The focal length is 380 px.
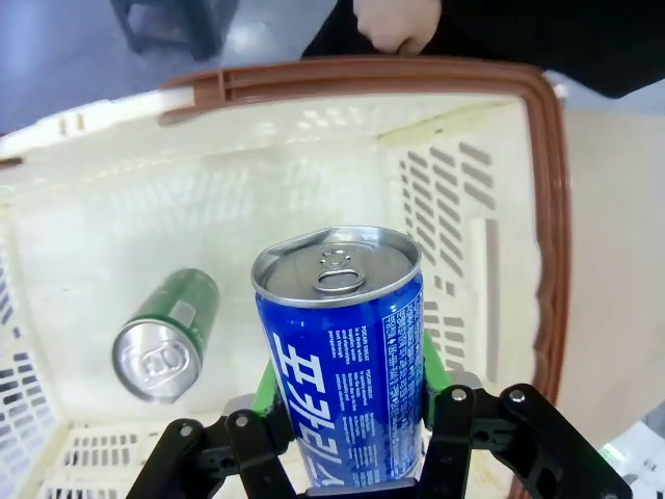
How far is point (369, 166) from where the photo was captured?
1.075 ft

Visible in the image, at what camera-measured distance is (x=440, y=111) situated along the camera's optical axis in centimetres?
19.5

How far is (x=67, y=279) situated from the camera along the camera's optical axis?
0.935 feet

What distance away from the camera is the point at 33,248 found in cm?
27.3

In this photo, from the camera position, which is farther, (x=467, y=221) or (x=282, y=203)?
(x=282, y=203)

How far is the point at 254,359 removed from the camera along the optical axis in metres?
0.33

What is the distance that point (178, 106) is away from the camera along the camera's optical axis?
4.52 inches

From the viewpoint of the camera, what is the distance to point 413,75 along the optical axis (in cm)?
13.0

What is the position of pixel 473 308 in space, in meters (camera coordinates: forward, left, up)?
(0.224, -0.088, -0.033)

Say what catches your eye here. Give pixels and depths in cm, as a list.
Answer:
- green can (166,334): 18.8 cm

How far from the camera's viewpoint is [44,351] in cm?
28.7

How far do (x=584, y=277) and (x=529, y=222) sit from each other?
34.6 centimetres

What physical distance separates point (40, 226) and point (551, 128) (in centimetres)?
38.7

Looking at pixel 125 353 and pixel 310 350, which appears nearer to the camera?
pixel 310 350

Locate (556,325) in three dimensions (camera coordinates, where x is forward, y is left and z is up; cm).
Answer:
(15.5, -10.6, -3.4)

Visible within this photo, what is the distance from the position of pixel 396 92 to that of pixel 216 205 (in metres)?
0.21

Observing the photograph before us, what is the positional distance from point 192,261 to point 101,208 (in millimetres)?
96

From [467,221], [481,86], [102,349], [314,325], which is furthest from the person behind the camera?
[102,349]
